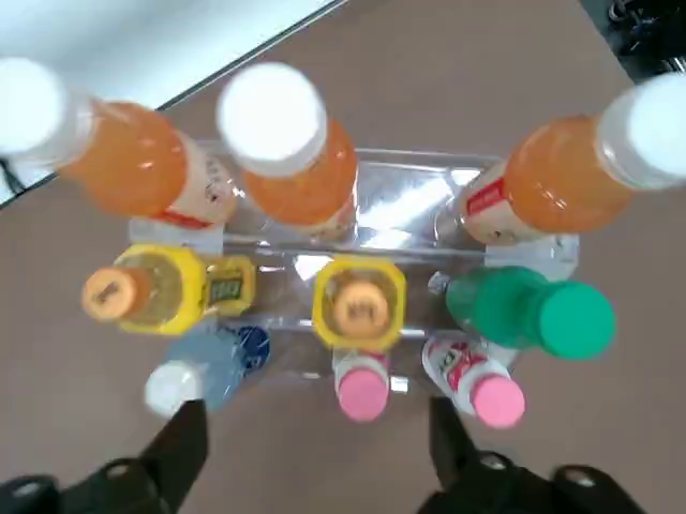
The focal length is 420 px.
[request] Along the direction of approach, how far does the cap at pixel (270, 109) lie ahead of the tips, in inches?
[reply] 0.3 in
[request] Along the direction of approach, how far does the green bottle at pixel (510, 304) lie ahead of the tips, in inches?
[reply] 5.3 in
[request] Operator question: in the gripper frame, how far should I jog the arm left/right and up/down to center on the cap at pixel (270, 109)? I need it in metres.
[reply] 0.018 m left and 0.109 m up
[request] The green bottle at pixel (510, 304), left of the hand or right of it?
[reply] Right
